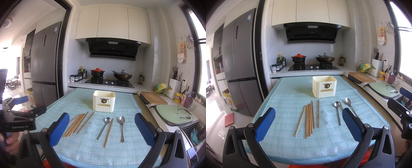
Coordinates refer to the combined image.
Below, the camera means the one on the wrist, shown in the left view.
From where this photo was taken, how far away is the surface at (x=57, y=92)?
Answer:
112.4cm
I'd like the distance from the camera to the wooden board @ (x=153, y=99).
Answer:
63.8cm
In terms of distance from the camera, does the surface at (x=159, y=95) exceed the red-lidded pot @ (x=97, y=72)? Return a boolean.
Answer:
false
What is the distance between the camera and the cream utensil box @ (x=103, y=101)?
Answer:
55.8cm
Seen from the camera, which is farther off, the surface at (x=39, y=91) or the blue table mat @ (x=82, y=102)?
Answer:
the surface at (x=39, y=91)
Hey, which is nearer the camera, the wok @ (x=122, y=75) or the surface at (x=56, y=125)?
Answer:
the surface at (x=56, y=125)
